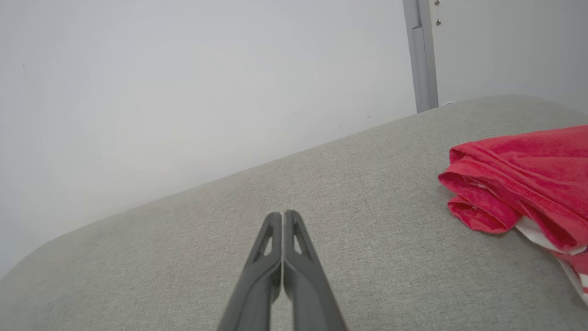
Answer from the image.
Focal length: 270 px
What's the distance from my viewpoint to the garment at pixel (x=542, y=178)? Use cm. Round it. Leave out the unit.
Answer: 20
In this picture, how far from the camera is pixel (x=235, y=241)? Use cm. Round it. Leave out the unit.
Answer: 31
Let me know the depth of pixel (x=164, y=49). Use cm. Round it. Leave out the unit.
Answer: 52
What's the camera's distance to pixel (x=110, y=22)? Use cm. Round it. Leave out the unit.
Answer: 49
